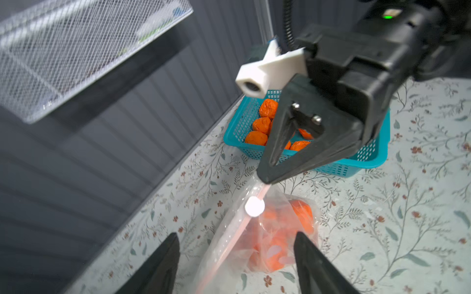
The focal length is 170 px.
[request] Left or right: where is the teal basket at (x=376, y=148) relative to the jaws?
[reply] right
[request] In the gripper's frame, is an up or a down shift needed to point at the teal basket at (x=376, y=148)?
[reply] down
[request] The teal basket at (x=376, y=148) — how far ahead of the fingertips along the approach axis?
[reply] 209 mm
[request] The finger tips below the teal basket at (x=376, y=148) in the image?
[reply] yes
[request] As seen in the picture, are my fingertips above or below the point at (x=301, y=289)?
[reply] above
